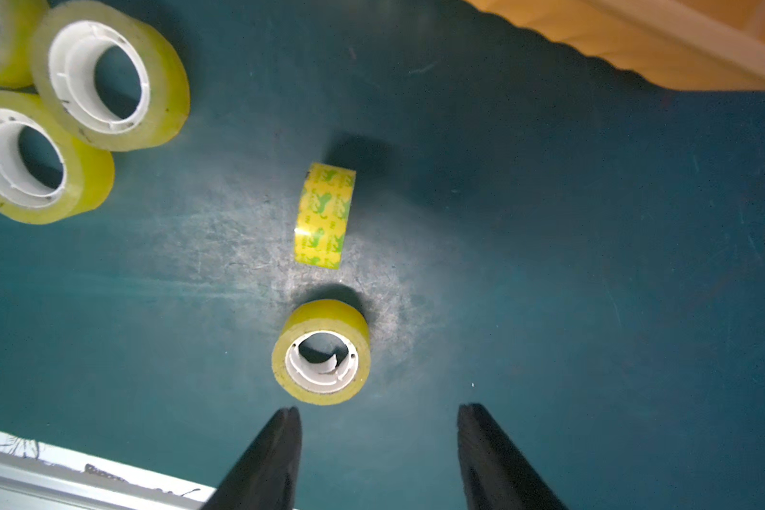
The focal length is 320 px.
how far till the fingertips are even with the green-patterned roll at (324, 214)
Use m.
Roughly 0.056 m ahead of the tips.
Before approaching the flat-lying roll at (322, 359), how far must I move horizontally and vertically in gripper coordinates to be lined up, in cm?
To line the gripper up with the flat-lying roll at (322, 359) in its own frame, it should move 2.7 cm left and 4.0 cm down.
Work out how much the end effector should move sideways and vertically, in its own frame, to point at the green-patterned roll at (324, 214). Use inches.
It's 0.7 in left and 1.8 in up in the gripper's frame.
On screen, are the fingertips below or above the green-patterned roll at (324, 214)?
In the shot, the fingertips are below the green-patterned roll at (324, 214).
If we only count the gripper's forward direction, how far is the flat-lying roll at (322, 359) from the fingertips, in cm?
7.3 cm from the fingertips.
